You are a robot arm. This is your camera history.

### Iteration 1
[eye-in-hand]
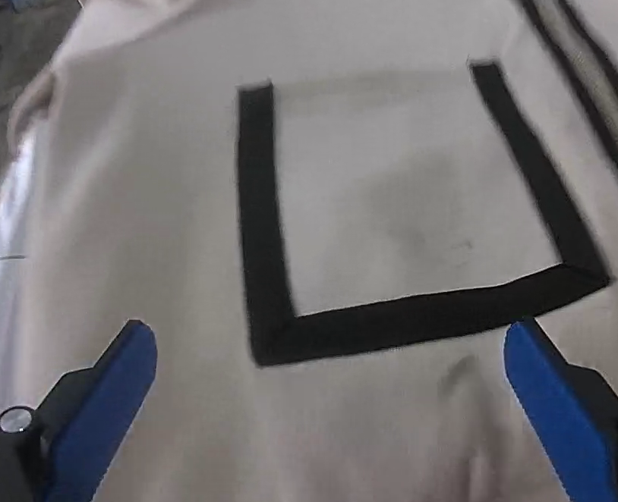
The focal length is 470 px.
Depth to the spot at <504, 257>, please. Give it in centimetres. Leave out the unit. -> 13.4
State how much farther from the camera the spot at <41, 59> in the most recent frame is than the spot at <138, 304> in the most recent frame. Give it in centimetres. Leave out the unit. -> 91.4

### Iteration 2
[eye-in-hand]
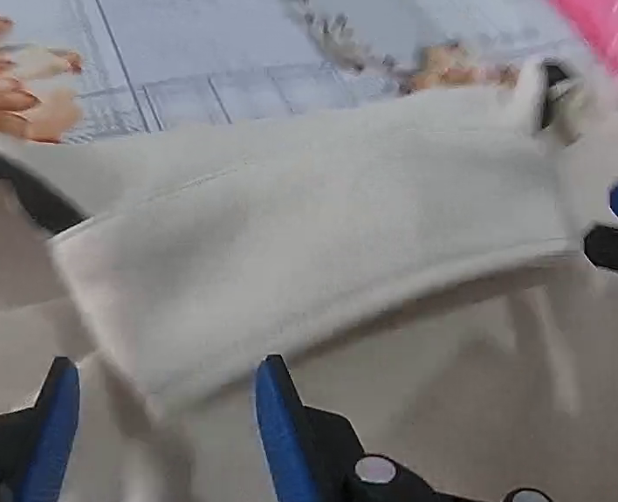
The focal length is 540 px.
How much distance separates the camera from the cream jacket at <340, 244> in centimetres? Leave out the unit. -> 14.8
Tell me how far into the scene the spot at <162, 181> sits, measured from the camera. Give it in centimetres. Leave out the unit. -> 15.0
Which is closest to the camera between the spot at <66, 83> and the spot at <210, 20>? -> spot at <66, 83>
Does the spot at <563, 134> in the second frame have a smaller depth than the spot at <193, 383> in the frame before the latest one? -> no
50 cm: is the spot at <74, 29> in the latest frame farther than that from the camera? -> no
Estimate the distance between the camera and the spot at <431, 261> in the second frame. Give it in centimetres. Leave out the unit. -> 16.1
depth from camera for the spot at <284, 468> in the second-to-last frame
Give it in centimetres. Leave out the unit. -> 11.0
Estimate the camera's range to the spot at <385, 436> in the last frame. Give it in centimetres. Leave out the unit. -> 15.4
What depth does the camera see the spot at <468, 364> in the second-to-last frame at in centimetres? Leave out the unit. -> 12.0
